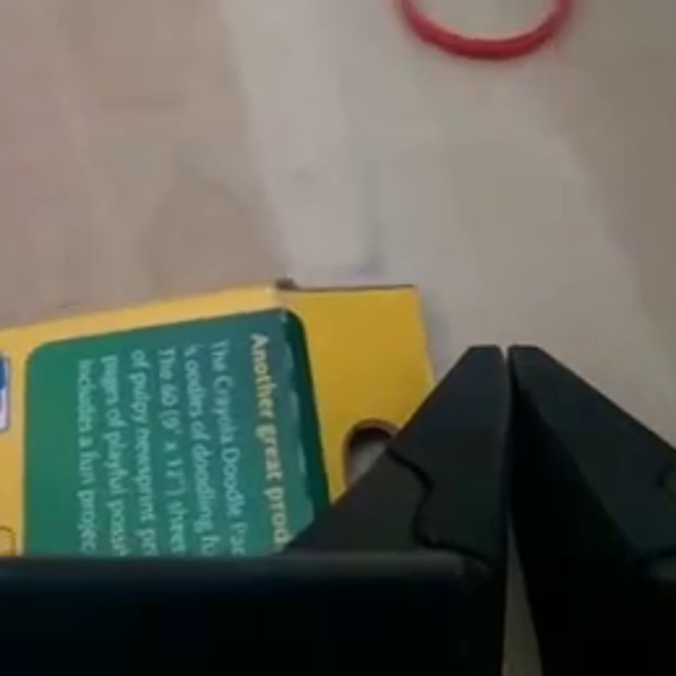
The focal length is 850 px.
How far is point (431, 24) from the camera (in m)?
0.14
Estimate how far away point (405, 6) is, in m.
0.14
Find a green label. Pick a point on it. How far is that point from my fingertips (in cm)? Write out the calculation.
Where the fingertips would meet: at (498, 379), depth ≈ 10.9 cm
Green label: at (170, 429), depth ≈ 10.3 cm
Forward = object depth - fingertip depth = 10.3 - 10.9 = -0.6 cm
Right of the fingertips ≈ -4.1 cm
Down from the fingertips ≈ 0.5 cm
Distance = √(forward² + right² + down²) = √((-0.6)² + (-4.1)² + 0.5²) = 4.2 cm
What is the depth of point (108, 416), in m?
0.10
